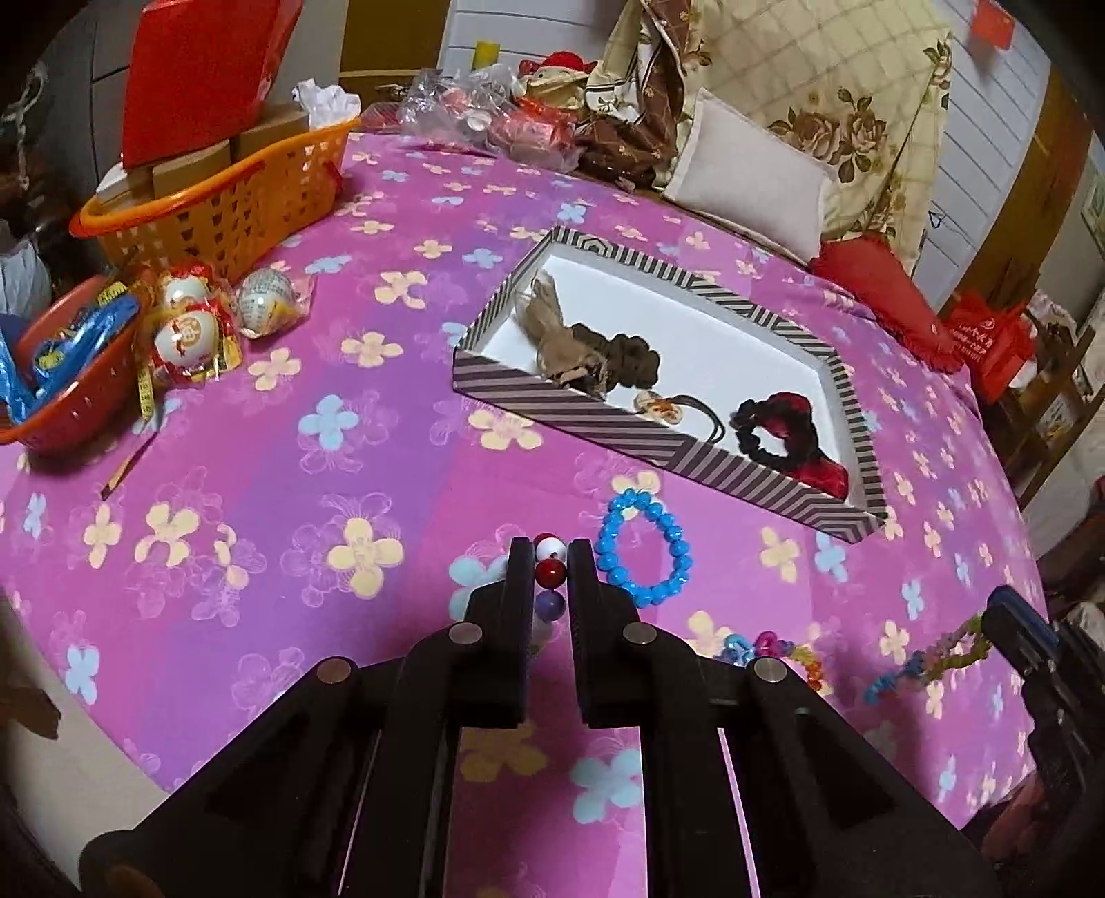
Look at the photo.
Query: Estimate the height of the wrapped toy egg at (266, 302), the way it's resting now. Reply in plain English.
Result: Its top is 0.043 m up.
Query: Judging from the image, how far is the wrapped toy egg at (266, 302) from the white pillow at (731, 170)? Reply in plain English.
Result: Roughly 0.965 m in a straight line.
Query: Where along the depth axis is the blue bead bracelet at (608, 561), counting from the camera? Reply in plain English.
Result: I'd estimate 0.211 m.
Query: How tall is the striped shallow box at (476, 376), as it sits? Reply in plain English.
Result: It's 0.029 m tall.
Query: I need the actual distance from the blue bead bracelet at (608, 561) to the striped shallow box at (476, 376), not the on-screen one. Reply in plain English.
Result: Best guess: 0.132 m.
